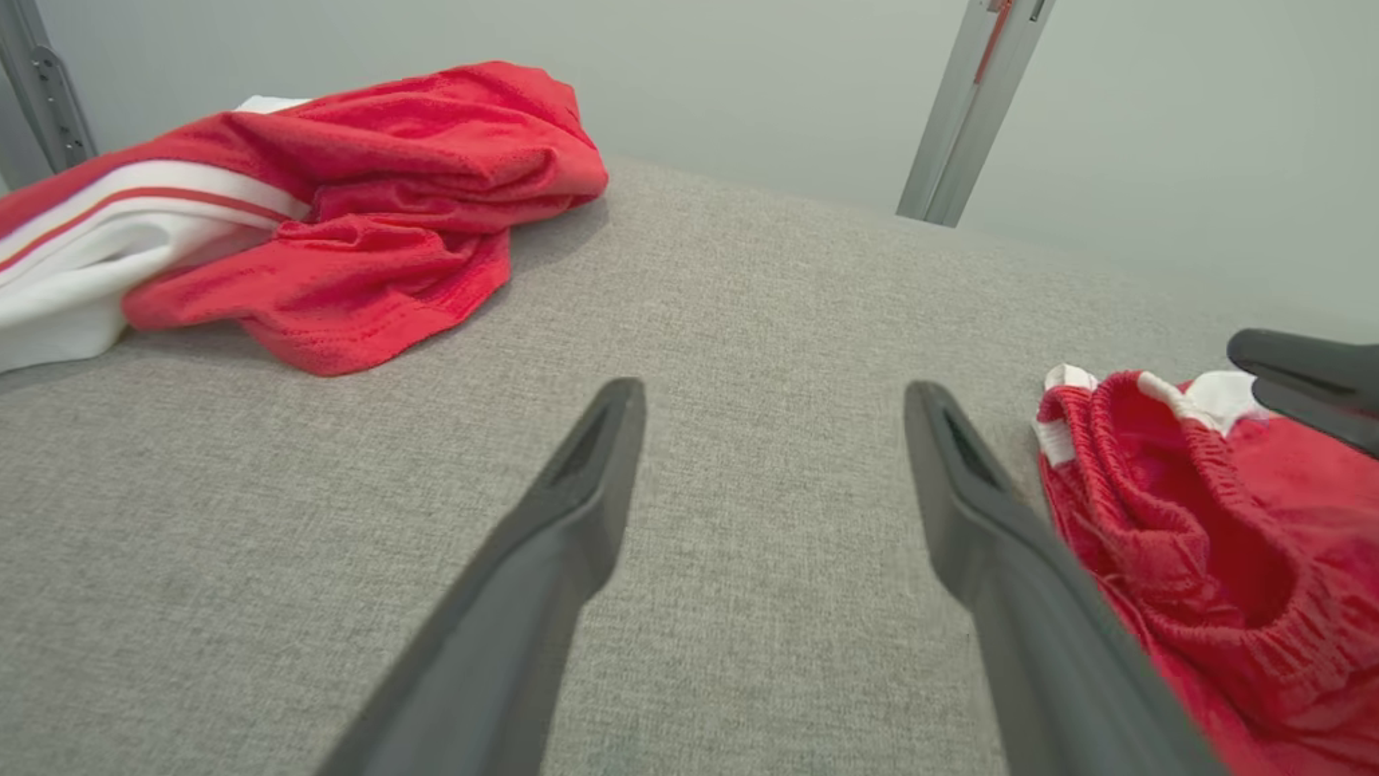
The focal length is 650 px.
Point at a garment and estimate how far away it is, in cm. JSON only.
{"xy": [310, 221], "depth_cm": 25.1}
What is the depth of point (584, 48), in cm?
65.9
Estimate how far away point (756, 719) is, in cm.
16.7
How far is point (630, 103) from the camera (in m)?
0.689
